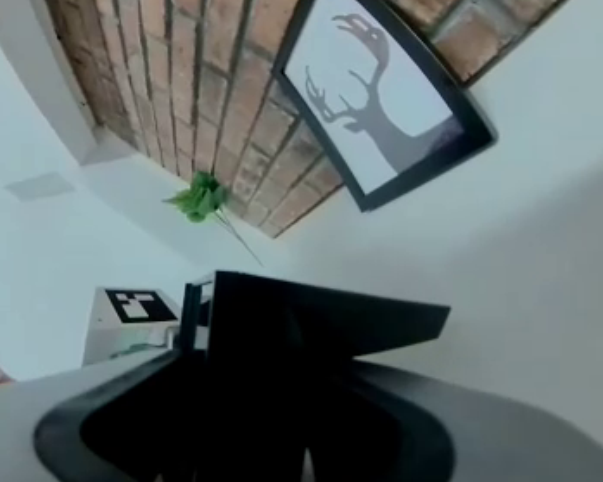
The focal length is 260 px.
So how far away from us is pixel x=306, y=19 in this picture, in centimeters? 20.7 centimeters
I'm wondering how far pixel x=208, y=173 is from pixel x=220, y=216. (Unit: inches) 6.4 inches
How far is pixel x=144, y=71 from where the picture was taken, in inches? 14.4 inches
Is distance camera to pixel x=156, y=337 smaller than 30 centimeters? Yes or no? yes
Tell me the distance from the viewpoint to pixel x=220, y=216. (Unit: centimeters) 73.9 centimeters
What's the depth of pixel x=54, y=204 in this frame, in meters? 0.674 meters
